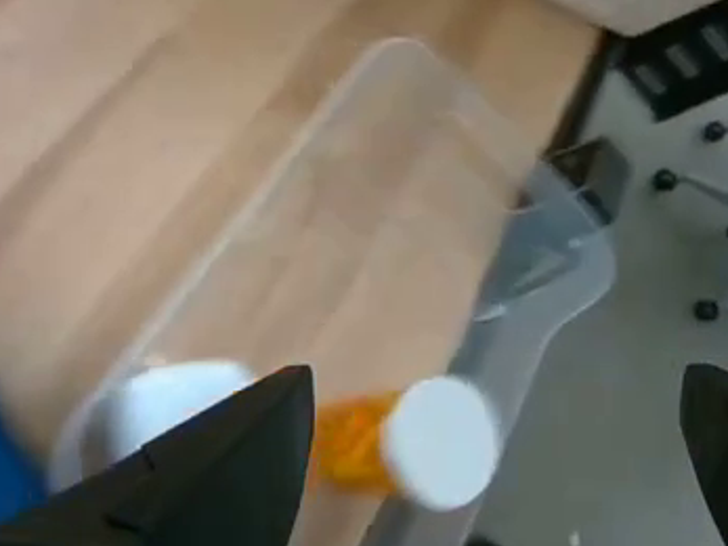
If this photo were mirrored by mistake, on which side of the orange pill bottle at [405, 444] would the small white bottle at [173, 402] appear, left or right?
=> Right
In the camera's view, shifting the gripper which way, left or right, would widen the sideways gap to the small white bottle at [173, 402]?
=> Right
